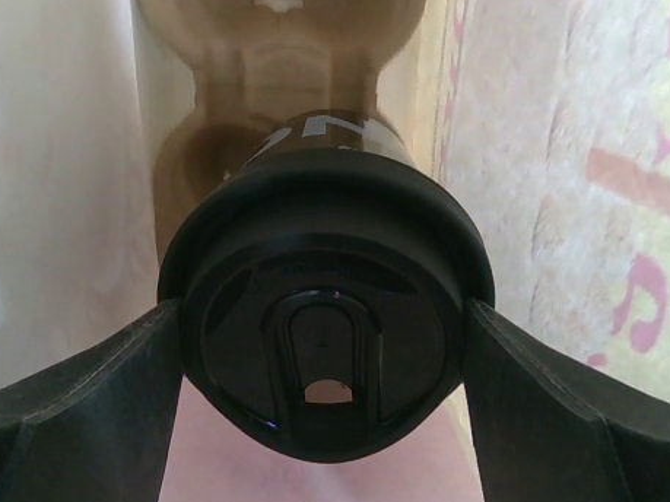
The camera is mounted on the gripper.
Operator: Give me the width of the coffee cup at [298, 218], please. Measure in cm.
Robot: roughly 7.8 cm
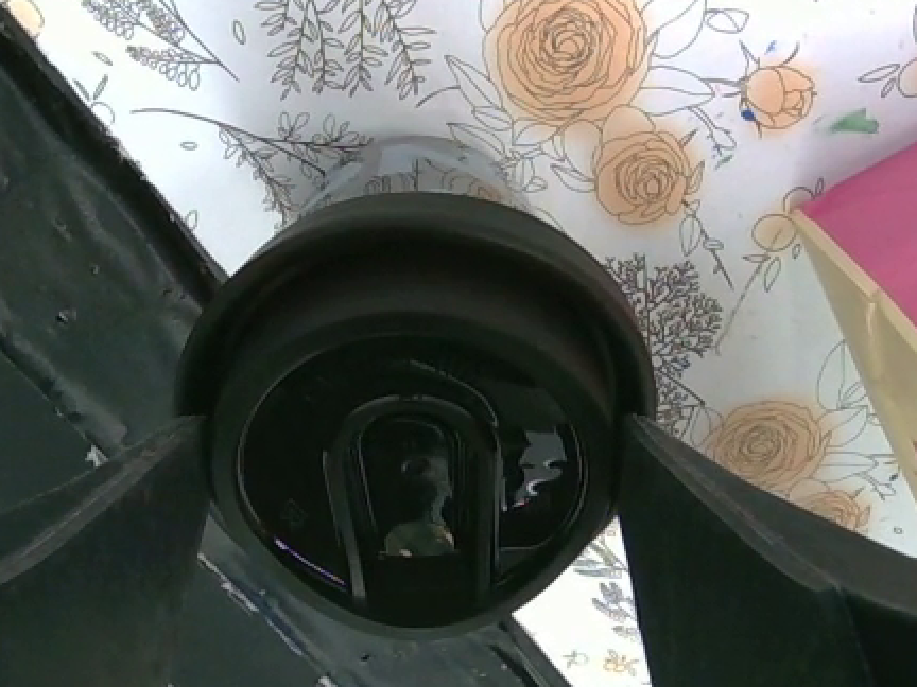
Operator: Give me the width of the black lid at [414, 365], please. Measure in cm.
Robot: roughly 7.9 cm
